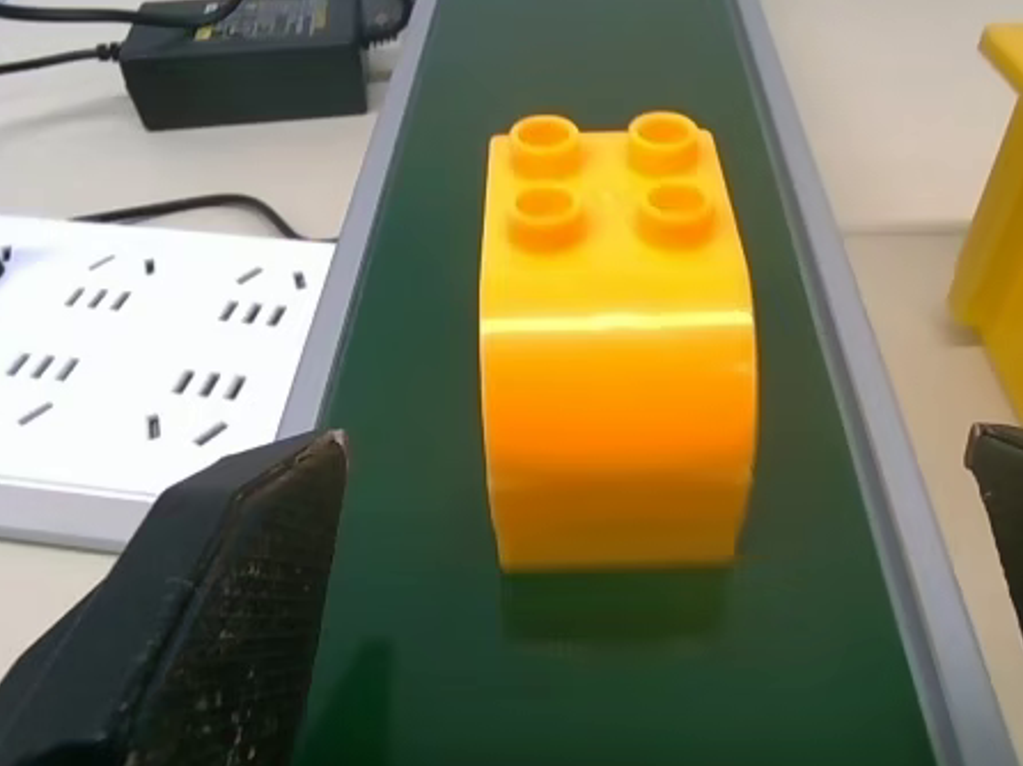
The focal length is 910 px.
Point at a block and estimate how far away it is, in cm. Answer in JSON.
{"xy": [615, 338], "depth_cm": 10.6}
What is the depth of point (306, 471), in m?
0.088
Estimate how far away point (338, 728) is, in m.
0.105
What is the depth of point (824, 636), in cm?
11.6
